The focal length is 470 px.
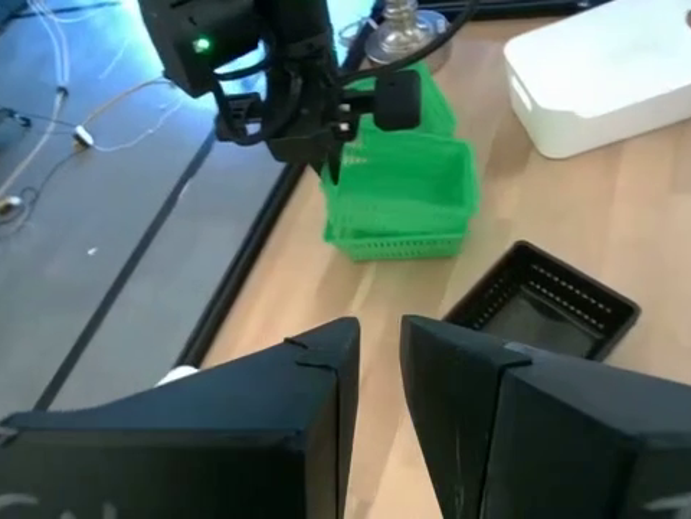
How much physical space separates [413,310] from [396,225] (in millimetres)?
90

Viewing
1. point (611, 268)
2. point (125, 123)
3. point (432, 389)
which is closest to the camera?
point (432, 389)

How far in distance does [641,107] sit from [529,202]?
5.81 inches

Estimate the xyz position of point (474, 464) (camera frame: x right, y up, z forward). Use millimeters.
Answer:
(20, -31, 71)

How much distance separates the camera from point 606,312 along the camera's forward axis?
15.28 inches

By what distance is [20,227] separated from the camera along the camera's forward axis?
222.6 centimetres

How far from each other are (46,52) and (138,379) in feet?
9.57

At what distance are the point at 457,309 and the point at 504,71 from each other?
416mm

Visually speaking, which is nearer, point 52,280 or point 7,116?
point 52,280

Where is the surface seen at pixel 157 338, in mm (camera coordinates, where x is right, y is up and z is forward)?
(-656, -273, 1601)

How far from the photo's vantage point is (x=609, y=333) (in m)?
0.39

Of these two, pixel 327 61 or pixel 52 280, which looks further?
pixel 52 280

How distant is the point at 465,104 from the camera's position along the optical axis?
639mm

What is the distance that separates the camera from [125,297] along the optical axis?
1754mm

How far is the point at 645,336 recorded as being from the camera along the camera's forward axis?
0.41m

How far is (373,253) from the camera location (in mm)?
518

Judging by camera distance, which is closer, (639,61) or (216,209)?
(639,61)

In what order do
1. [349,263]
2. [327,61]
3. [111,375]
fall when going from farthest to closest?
[111,375], [349,263], [327,61]

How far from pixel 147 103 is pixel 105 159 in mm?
418

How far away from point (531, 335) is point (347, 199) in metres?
0.22

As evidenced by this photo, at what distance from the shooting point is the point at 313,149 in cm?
37.9

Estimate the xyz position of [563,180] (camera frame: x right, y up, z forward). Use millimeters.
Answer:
(243, 87, 524)

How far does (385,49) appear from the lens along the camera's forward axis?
2.278ft
